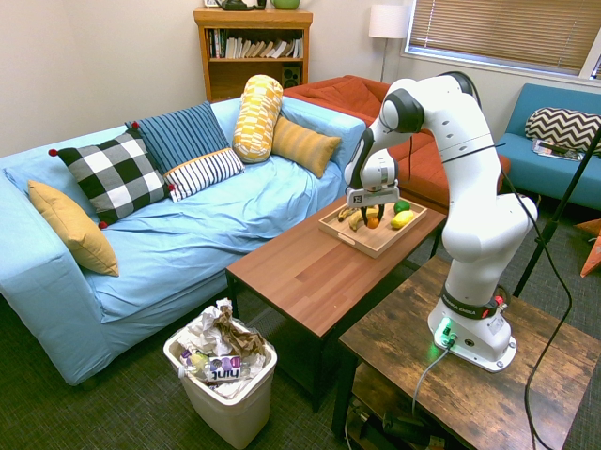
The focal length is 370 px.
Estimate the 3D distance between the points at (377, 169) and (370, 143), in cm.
14.5
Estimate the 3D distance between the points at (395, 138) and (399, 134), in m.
0.017
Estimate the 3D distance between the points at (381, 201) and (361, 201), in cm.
8.0
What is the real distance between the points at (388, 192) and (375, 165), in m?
0.212
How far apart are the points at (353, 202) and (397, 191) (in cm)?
16.8
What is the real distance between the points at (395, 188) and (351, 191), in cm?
16.4
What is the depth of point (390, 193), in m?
1.399
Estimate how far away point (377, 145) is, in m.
1.080
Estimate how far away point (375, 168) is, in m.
1.214
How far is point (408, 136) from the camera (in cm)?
104.7
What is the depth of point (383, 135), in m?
1.057
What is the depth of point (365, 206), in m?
1.426
